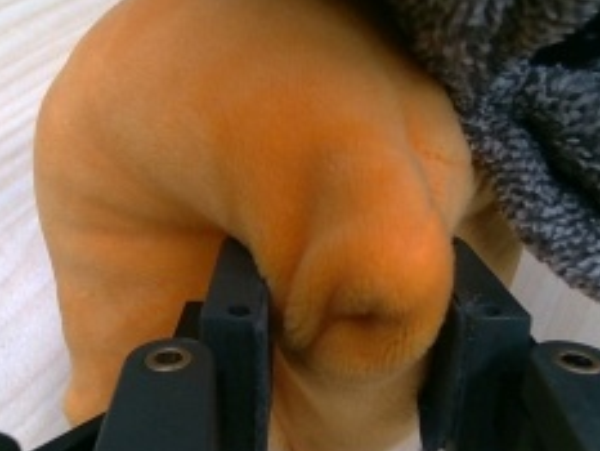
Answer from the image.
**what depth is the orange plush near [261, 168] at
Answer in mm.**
I'd say 78 millimetres.

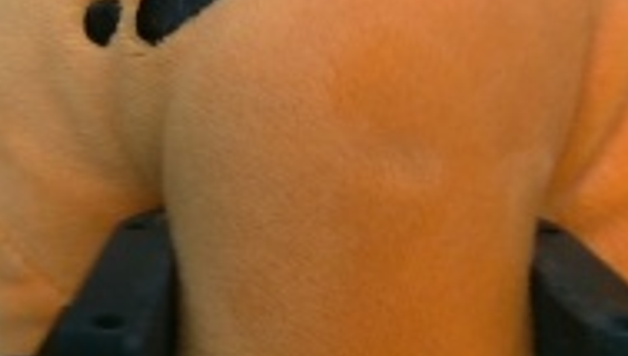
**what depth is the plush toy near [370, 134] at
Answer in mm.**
I'd say 80 millimetres.

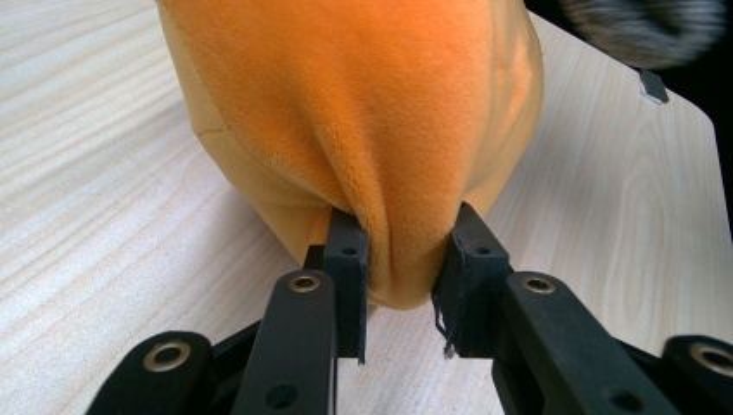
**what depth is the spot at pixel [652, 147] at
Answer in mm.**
I'd say 287 millimetres.

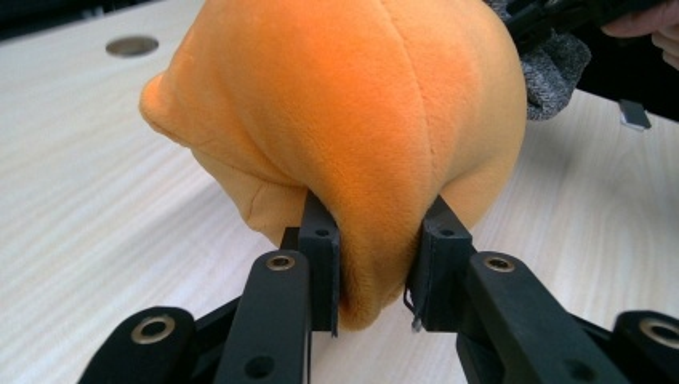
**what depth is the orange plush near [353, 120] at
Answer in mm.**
I'd say 72 millimetres.

